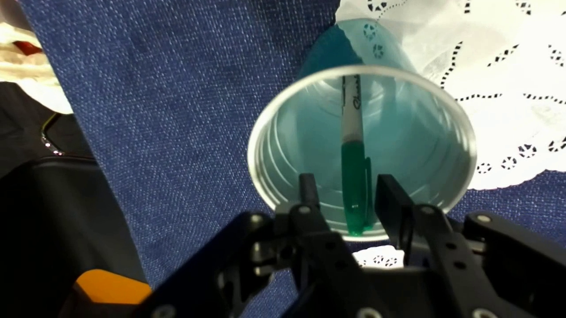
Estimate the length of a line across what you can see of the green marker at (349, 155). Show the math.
Real size ≈ 1.2 cm
Opposite edges: (341, 156), (364, 155)
Size in pixels = √((364 − 341)² + (156 − 155)²) = 23 px
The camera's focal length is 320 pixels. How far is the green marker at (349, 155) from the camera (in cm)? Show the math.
Depth = focal length × real size / size in pixels = 320 × 1.2 / 23 = 16.7 cm
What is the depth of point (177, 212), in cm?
34.8
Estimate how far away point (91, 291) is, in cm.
182.8
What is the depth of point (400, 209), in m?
0.135
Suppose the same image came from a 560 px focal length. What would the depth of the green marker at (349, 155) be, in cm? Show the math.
Depth = focal length × real size / size in pixels = 560 × 1.2 / 23 = 29.2 cm
